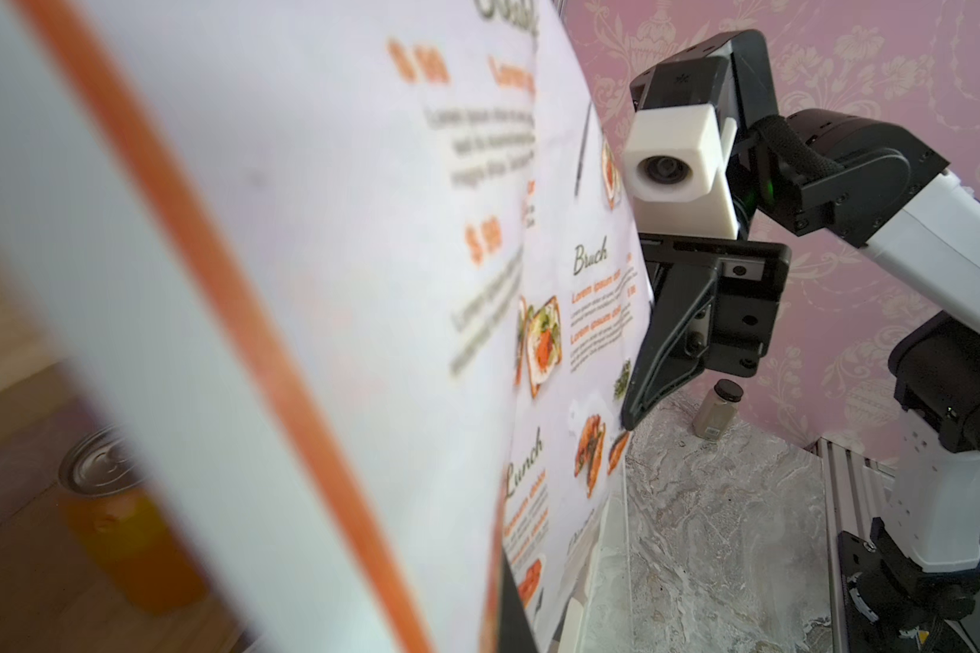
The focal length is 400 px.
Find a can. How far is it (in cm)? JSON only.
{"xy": [115, 520], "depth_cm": 20.2}
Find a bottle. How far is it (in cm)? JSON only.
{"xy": [722, 400], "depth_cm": 69.3}
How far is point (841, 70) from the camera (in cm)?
57.9
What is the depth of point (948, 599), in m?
0.433
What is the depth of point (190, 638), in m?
0.249
